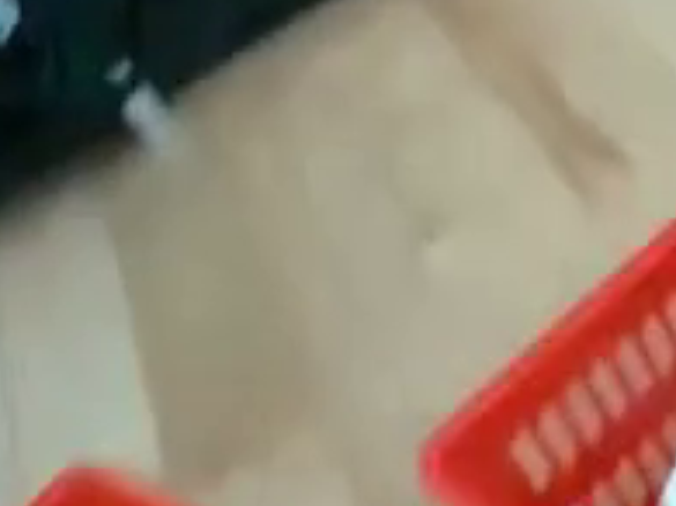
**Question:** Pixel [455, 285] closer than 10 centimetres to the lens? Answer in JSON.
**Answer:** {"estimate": false}

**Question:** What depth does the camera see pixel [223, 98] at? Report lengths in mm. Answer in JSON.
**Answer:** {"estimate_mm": 455}

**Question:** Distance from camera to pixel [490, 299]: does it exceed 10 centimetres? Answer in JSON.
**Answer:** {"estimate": true}

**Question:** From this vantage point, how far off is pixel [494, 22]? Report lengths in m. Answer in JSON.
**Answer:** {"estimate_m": 0.404}

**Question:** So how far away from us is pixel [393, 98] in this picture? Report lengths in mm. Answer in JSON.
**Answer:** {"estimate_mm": 401}

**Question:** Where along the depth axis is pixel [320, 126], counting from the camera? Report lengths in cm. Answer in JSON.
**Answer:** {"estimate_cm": 41.1}

